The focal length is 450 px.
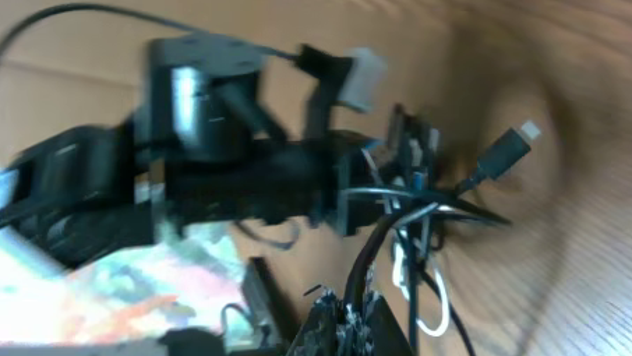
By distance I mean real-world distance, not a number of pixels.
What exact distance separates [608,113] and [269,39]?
623 mm

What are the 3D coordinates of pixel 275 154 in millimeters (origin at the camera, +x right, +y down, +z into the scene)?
(-27, -16, 309)

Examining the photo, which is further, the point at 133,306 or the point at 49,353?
the point at 133,306

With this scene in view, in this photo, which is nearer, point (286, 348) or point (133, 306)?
point (286, 348)

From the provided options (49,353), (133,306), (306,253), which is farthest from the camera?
(133,306)

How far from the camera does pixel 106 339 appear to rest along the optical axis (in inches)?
42.50

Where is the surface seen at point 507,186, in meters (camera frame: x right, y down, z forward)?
(0.133, 0.006, 0.308)

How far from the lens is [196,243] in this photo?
3.529 ft

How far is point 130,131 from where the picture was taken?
29.7 cm

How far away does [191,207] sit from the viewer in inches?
11.28

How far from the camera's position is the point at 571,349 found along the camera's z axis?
0.837 feet

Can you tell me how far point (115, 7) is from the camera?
809 millimetres

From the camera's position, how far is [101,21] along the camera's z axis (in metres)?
0.807

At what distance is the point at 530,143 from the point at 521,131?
1.2 cm

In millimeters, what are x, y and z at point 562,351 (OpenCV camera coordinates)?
(146, 102, 259)

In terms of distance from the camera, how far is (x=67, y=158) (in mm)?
279

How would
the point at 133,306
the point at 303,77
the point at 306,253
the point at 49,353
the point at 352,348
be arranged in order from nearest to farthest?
1. the point at 352,348
2. the point at 49,353
3. the point at 306,253
4. the point at 303,77
5. the point at 133,306

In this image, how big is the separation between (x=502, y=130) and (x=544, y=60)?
0.054 metres

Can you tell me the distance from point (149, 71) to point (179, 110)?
0.083 ft

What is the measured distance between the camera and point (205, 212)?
0.955 ft

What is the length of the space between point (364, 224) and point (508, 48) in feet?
0.541

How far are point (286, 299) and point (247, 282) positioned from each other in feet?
0.338

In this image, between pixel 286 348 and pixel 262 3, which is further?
pixel 262 3
